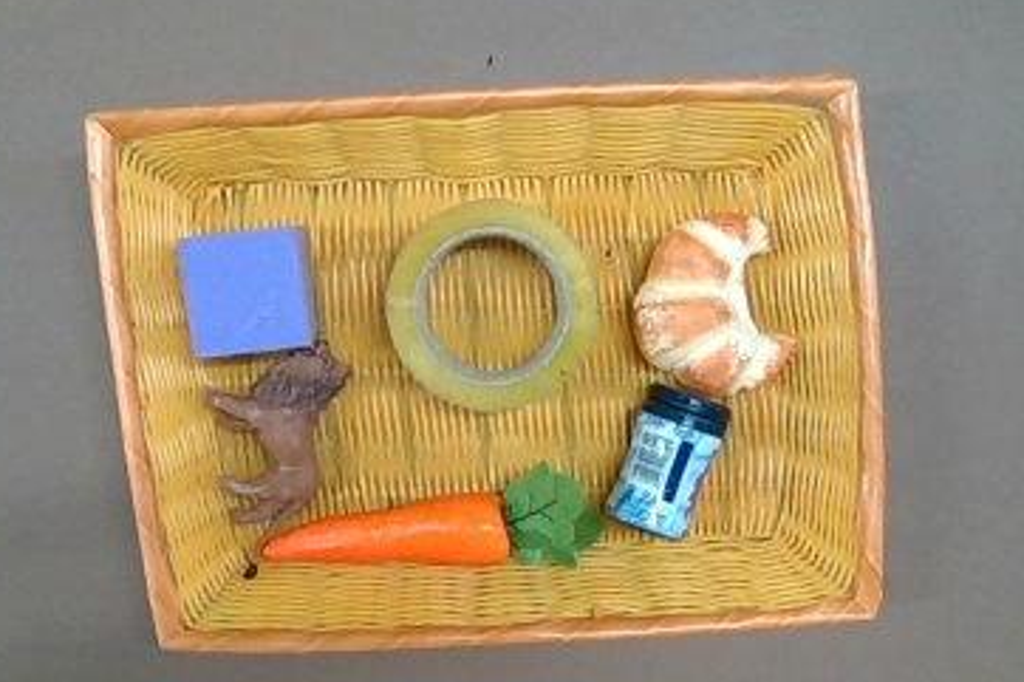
The wider of the yellow basket @ (x=623, y=162) and the purple block @ (x=244, y=281) in real life is the yellow basket.
For horizontal centring in the image, the purple block @ (x=244, y=281) has to move to the right.
Moving the purple block @ (x=244, y=281) over to the croissant @ (x=697, y=332) requires a horizontal shift in the frame to the right.
